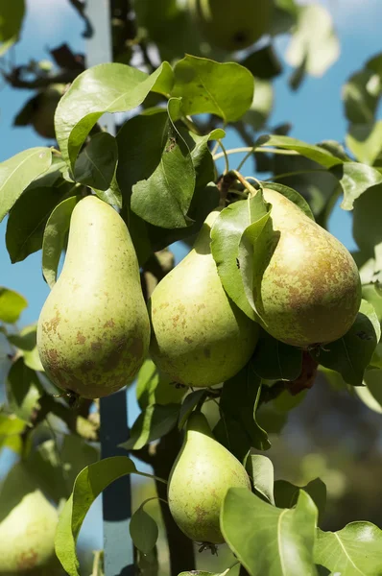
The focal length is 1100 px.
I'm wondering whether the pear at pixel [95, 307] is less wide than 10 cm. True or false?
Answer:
true
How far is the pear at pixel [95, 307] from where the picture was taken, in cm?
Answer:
57.1 cm
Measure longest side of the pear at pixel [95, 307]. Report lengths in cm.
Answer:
10.3 cm
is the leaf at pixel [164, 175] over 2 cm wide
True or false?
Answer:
true
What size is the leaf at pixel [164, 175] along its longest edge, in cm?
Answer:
7.4 cm
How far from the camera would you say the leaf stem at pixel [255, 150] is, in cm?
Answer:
72.5 cm
